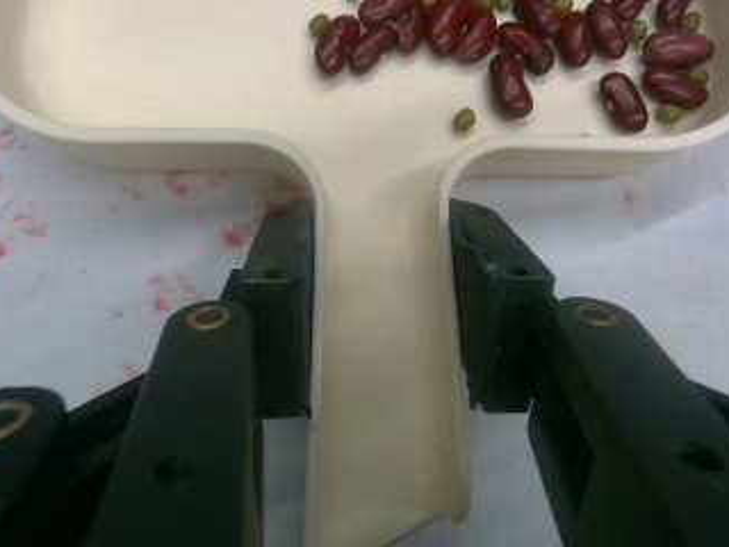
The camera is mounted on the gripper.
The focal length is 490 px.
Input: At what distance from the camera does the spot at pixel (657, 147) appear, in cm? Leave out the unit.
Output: 9.1
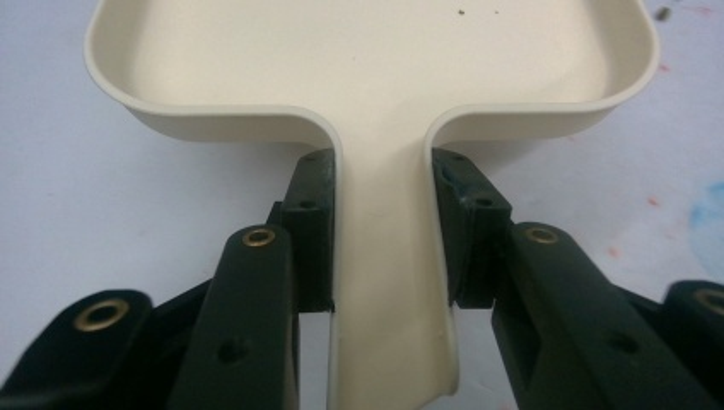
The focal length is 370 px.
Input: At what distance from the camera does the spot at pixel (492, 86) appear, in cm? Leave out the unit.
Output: 11.4
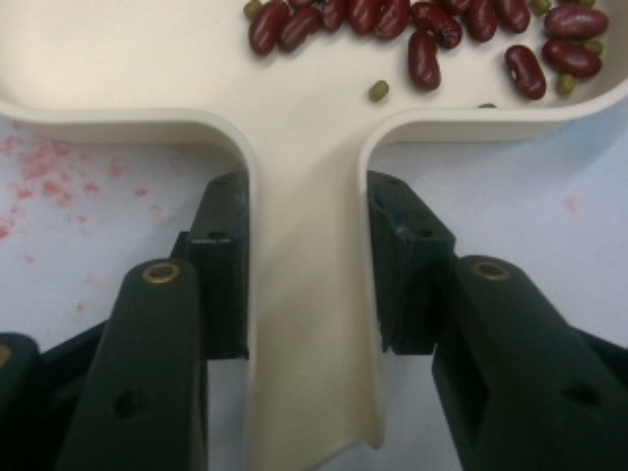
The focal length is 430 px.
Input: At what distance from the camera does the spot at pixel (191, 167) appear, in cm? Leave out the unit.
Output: 10.7
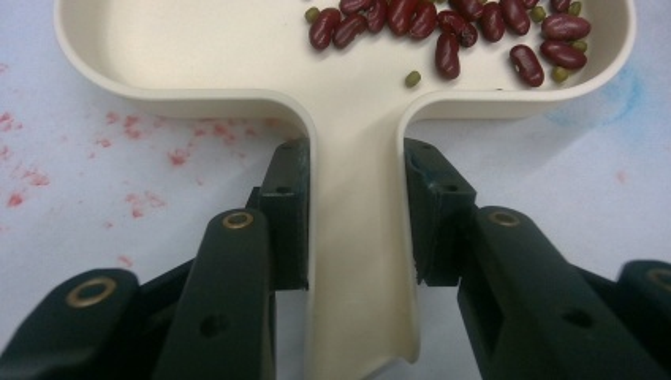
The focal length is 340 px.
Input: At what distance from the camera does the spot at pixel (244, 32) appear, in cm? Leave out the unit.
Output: 10.8
